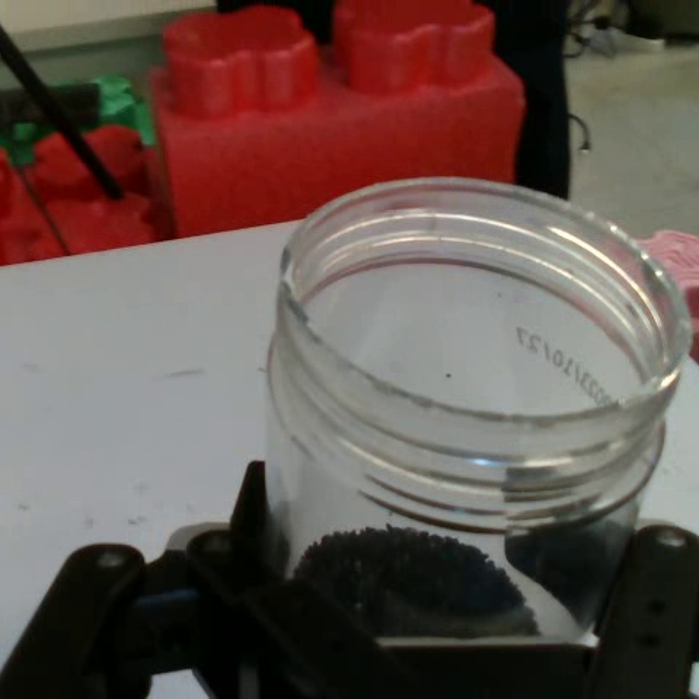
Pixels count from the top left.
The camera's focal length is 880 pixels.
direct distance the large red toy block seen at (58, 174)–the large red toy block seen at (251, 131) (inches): 11.4
